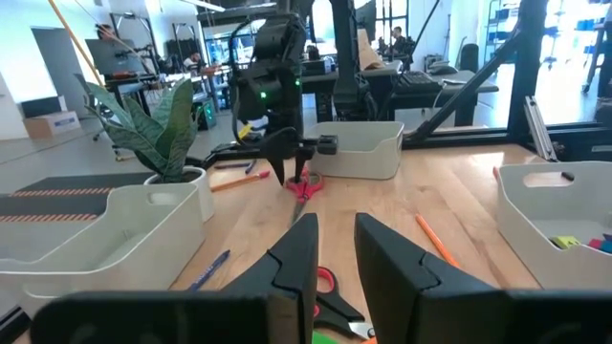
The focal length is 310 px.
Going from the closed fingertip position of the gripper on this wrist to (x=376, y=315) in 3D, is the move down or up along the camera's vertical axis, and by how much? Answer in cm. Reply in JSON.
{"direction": "down", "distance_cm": 1.9}

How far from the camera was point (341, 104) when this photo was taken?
707 millimetres

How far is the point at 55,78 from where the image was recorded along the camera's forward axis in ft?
15.426

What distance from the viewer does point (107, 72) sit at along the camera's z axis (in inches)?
142.00

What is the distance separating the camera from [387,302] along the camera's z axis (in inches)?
2.92

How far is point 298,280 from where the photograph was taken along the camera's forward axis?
6.2 cm

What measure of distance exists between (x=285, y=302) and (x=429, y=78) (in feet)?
4.053

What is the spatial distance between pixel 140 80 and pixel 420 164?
4.126 metres

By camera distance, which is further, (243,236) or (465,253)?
(243,236)

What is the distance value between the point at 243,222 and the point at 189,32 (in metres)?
4.602

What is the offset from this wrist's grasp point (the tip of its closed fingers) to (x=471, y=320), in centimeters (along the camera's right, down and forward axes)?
(1.3, 0.1, -6.7)

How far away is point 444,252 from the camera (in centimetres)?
36.2

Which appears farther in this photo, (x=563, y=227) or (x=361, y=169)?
(x=361, y=169)

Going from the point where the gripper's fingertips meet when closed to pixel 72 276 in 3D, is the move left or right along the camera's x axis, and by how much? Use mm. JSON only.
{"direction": "left", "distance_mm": 212}

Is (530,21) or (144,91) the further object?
(144,91)

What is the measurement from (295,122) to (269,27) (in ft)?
0.498

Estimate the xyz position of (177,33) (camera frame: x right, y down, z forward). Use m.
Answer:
(-1.798, -1.931, 4.210)

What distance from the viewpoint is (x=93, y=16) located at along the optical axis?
12.565 ft

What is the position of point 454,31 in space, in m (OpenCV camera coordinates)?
(1.747, -1.721, 3.673)

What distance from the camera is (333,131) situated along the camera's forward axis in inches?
27.53

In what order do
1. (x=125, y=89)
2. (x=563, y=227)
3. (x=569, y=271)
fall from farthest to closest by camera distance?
1. (x=125, y=89)
2. (x=563, y=227)
3. (x=569, y=271)

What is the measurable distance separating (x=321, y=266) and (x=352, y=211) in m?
0.135

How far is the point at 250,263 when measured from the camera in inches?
15.24

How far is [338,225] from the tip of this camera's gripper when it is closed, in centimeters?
34.2

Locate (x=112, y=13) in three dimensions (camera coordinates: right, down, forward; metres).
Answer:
(-2.560, -2.100, 3.992)

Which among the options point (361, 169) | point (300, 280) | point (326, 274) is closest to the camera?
point (300, 280)

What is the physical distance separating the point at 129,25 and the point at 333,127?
4.651m
